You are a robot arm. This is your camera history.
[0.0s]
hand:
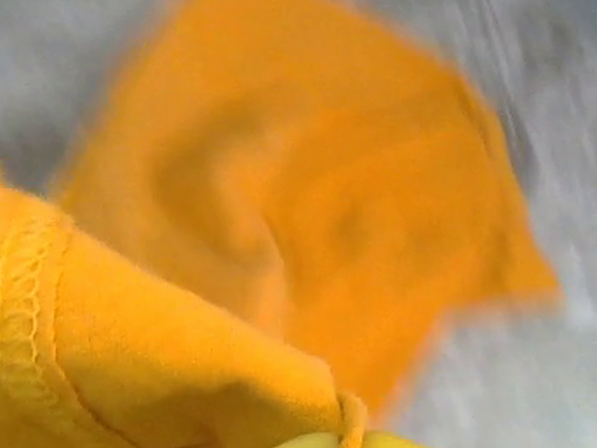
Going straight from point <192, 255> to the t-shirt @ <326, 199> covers 9.8 cm.
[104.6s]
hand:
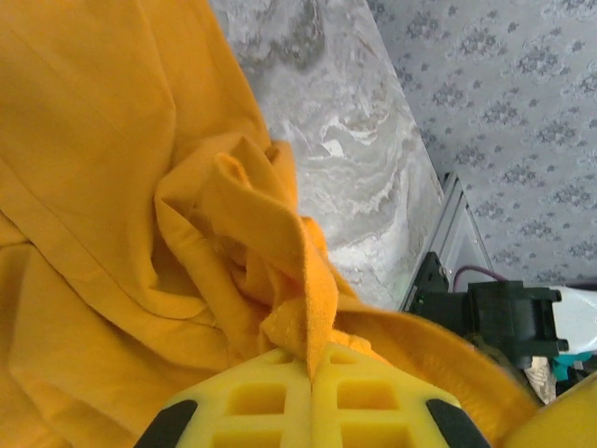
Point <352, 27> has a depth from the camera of 45.5 cm.
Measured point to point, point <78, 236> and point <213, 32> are 18.5 cm apart.
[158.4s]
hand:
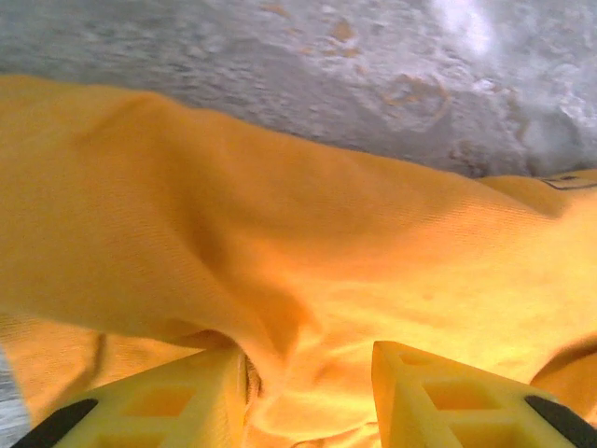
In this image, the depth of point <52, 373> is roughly 10.1 cm.
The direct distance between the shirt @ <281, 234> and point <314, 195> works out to 1.2 cm.
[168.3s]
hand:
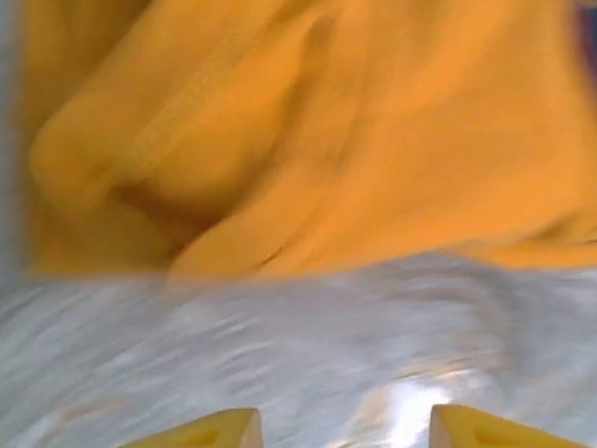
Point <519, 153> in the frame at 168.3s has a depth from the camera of 17.7 cm.
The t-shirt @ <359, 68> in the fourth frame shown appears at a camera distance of 15.8 cm.
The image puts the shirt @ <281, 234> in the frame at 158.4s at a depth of 8.8 cm.
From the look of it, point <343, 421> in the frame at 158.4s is 14.0 cm from the camera.
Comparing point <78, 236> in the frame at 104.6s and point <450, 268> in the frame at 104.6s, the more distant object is point <450, 268> in the frame at 104.6s.
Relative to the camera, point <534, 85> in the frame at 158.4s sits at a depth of 11.5 cm.
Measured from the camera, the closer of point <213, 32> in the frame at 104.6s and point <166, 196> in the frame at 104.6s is point <166, 196> in the frame at 104.6s.
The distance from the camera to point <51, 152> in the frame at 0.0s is 40.1 cm.
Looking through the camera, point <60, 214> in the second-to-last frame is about 7.0 cm away.
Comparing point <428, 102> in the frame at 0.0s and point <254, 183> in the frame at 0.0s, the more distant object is point <428, 102> in the frame at 0.0s.
